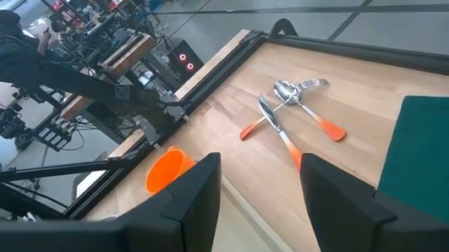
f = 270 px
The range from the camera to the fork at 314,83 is 52.4 centimetres.
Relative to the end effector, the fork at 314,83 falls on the right.
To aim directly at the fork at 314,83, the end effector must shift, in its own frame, down.
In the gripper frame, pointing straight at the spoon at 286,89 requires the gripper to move down.
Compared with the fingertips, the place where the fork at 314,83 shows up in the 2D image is higher.
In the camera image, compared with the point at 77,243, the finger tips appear higher.
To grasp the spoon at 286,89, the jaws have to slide right.
